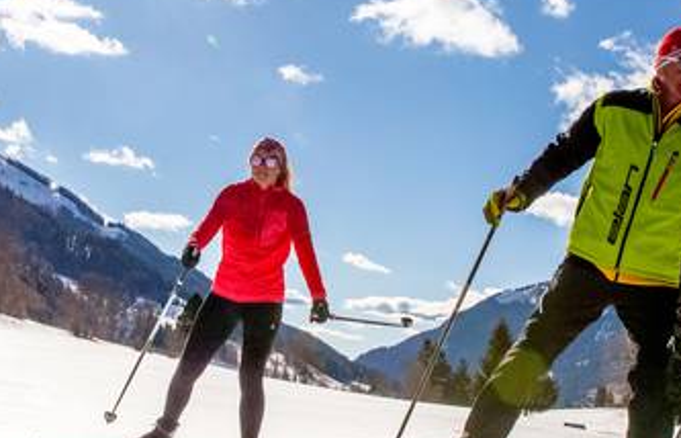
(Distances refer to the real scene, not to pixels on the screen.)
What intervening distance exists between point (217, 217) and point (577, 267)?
2929 mm

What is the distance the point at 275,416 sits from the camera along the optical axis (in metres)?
24.8

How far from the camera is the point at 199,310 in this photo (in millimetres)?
6138

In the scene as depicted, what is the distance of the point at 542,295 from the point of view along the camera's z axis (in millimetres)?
4244

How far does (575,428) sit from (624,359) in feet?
93.8

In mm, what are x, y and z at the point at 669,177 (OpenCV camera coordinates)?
(1541, -200, 3846)

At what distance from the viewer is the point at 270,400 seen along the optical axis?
37.2 m

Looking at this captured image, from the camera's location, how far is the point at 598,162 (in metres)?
3.97

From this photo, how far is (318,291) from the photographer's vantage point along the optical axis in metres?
6.28

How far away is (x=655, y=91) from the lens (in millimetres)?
3925

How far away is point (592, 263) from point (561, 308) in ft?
0.88

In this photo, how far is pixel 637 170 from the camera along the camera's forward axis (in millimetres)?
3862

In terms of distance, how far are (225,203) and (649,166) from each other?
3.16 m

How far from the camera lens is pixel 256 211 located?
233 inches

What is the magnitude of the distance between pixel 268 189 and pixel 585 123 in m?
2.57

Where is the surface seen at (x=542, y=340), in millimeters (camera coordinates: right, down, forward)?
(986, 584, 4053)

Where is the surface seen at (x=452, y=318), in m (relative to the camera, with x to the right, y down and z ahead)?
(0.71, 0.61, 5.21)
